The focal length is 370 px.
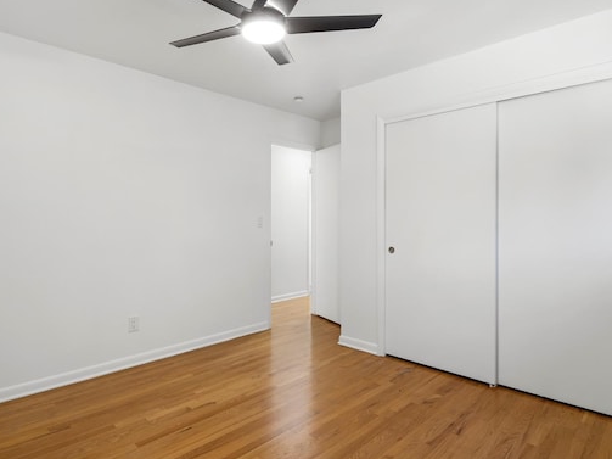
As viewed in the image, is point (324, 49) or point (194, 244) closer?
point (324, 49)

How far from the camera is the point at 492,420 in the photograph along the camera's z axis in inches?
87.3

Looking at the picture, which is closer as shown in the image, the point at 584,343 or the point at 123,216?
the point at 584,343

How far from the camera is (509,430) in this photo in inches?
83.2

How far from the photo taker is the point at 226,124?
3799 millimetres

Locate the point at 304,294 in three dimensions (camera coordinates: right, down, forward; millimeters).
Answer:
(-11, 1021, 5932)

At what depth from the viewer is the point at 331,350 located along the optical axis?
11.3 ft

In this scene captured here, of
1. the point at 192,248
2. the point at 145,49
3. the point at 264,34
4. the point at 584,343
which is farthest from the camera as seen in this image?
the point at 192,248

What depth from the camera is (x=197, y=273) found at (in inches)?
141

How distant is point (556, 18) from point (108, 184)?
11.1 ft

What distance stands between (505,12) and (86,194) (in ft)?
10.4

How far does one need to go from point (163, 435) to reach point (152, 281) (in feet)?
4.76

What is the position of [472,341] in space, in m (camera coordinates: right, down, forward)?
(1.26, 0.84, 2.78)

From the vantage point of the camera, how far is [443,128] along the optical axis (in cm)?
292

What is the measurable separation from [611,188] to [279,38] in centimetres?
212

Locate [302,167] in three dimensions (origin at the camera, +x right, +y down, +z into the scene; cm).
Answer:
(-5, -99, 590)

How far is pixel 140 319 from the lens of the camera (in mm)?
3232

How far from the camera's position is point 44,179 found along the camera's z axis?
2.74 m

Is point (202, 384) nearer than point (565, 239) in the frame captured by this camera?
No

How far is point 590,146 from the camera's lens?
7.36 feet

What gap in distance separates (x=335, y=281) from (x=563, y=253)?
8.06ft

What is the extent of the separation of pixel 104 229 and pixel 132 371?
3.83 ft

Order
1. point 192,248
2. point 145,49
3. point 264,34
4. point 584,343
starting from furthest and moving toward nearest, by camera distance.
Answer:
point 192,248 > point 145,49 > point 584,343 > point 264,34
